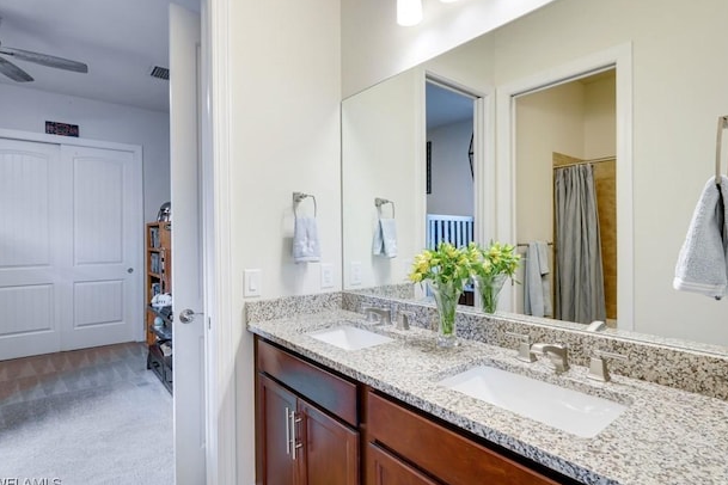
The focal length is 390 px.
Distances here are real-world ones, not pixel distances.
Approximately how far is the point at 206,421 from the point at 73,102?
4200 mm

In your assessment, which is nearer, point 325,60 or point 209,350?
point 209,350

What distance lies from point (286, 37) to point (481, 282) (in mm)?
1460

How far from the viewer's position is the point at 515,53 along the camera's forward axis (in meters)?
1.43

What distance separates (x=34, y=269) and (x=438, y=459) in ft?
15.7

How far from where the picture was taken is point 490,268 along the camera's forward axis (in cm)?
144

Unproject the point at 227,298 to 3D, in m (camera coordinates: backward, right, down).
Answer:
(-1.69, -0.59, 0.24)

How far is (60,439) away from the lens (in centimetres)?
239

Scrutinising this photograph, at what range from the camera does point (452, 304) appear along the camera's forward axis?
141 cm

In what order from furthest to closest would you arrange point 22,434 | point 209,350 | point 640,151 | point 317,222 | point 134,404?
point 134,404 > point 22,434 > point 317,222 > point 209,350 > point 640,151

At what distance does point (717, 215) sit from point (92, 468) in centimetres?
286

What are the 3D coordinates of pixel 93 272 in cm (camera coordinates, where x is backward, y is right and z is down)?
(-439, -303, 34)

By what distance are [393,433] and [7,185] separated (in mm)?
4743

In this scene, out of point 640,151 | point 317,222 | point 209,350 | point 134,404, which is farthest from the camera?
point 134,404

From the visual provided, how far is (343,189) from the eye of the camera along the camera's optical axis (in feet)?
6.95

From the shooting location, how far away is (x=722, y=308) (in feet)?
3.28

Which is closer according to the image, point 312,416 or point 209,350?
point 312,416

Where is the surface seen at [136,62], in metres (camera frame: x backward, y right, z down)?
(-3.42, -1.98, -1.57)

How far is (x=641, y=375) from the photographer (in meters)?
1.07

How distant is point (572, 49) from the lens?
1.30m

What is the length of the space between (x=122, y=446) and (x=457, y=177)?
2440 mm

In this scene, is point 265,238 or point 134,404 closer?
point 265,238

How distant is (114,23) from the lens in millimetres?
2788
